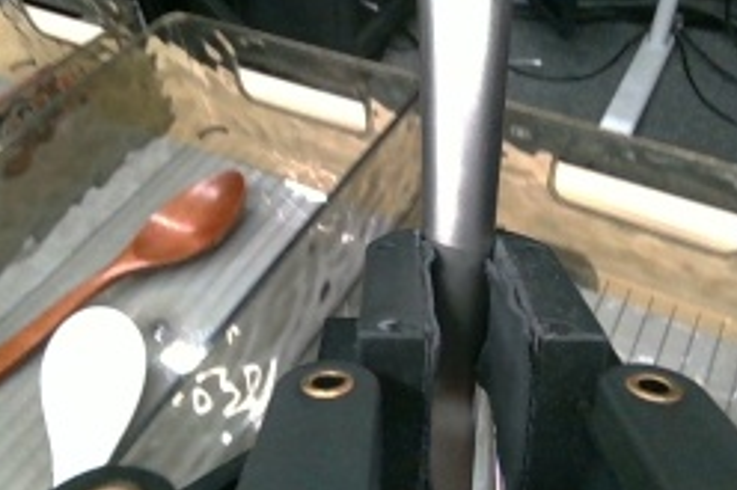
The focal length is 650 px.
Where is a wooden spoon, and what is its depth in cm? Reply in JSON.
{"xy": [185, 227], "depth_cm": 31.3}
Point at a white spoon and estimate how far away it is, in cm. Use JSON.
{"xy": [93, 354], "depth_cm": 26.6}
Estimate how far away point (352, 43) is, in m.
1.451
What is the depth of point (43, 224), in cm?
31.3
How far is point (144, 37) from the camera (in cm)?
33.0
